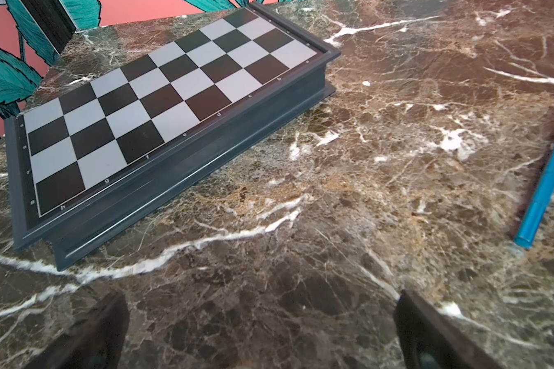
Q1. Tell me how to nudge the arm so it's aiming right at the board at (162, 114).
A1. Correction is 7.2 cm left and 1.6 cm up.

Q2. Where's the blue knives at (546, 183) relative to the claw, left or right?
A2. Looks like right.

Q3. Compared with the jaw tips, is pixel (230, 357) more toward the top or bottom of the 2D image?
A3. Pixel (230, 357) is nearer the bottom of the 2D image than the jaw tips.

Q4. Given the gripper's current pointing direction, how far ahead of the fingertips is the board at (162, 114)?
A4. Roughly 13.3 cm ahead of the tips.

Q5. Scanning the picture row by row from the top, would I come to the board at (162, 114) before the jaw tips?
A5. Yes.

